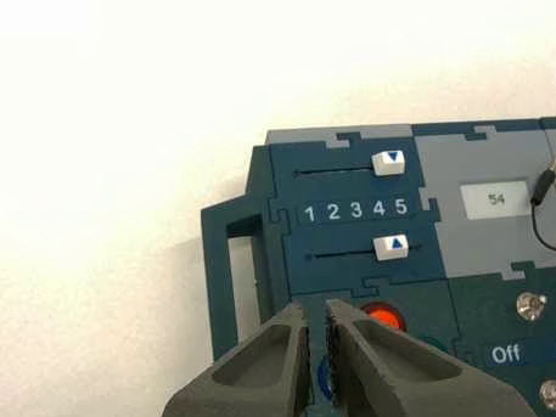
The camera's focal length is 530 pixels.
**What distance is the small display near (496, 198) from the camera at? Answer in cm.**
Approximately 34.9 cm.

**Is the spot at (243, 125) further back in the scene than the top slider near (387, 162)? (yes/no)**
Yes.

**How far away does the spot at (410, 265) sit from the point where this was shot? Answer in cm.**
Looks like 32.3 cm.

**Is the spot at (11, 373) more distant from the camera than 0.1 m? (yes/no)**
Yes.

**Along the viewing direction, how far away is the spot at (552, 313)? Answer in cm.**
Somewhere near 32.4 cm.

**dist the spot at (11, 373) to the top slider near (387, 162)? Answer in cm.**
It comes to 28.7 cm.

